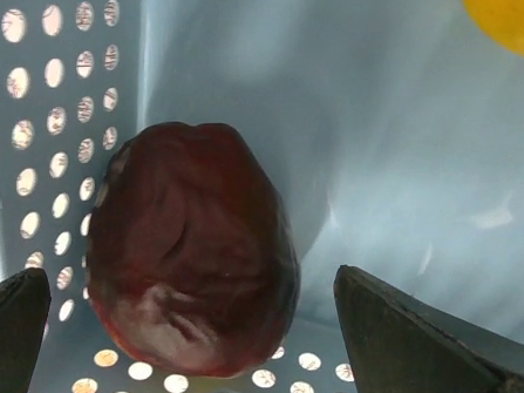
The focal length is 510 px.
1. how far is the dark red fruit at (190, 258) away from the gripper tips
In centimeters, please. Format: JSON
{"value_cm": 0.6}
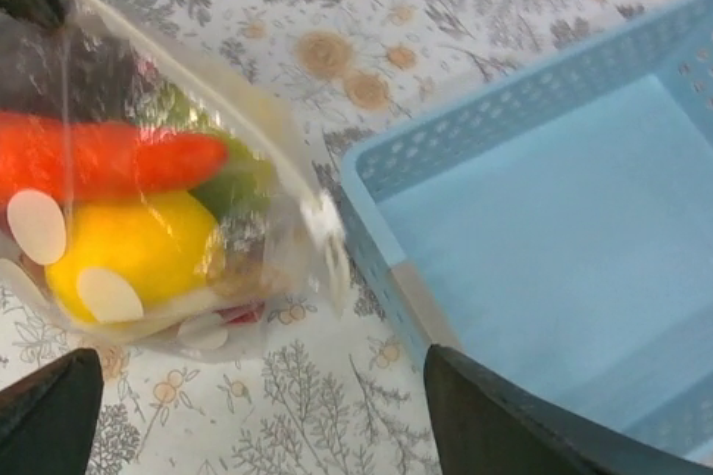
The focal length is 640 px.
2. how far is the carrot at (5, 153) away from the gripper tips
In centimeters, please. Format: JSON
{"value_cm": 14.5}
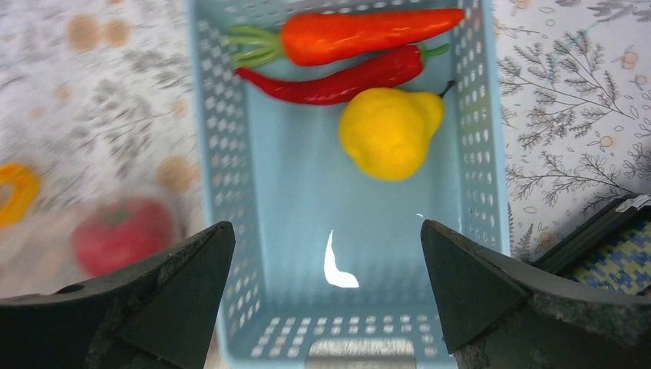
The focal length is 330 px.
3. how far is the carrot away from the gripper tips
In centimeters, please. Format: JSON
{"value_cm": 17.9}
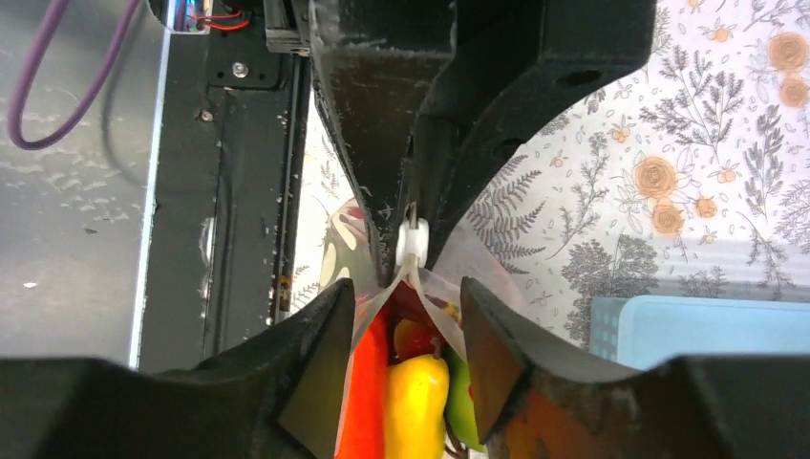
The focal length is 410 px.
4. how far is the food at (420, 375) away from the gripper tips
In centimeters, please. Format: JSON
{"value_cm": 11.1}
